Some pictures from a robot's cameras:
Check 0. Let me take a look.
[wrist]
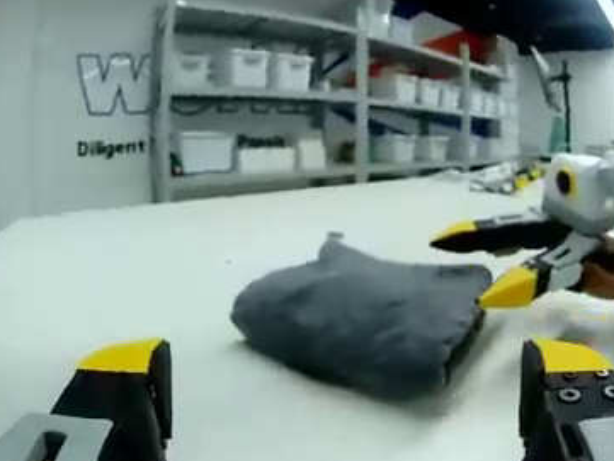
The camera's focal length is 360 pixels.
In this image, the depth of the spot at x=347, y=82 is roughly 3.2 m.
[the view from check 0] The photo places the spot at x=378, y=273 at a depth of 0.3 m.
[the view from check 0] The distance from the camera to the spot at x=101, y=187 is 2.5 m.
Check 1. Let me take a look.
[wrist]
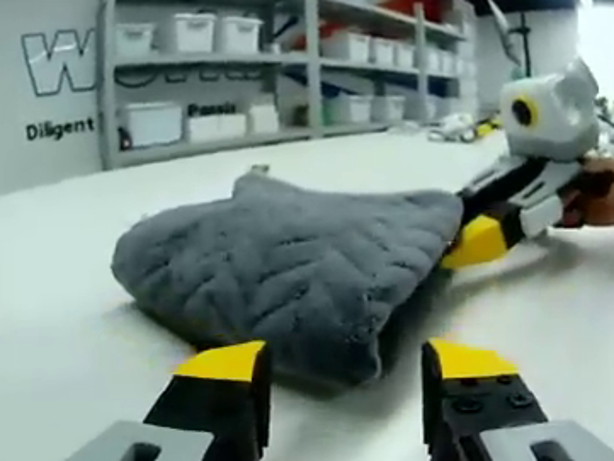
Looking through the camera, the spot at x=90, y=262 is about 0.3 m away.
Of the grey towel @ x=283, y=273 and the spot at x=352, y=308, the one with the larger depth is the grey towel @ x=283, y=273.
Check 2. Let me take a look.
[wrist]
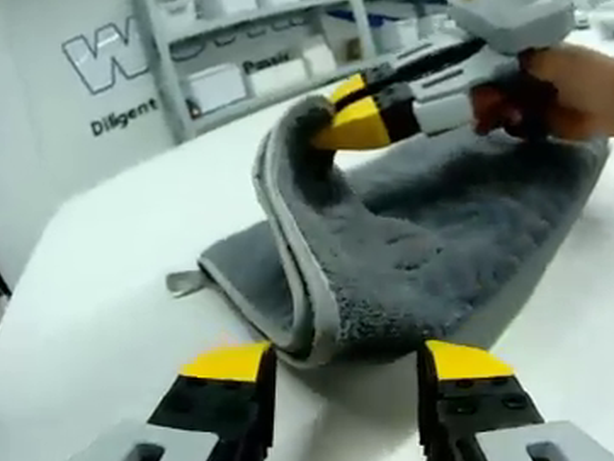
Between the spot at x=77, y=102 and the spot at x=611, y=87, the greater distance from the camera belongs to the spot at x=77, y=102.
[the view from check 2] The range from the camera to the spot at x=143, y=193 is 0.6 m.
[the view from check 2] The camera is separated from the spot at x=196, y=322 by 0.2 m.
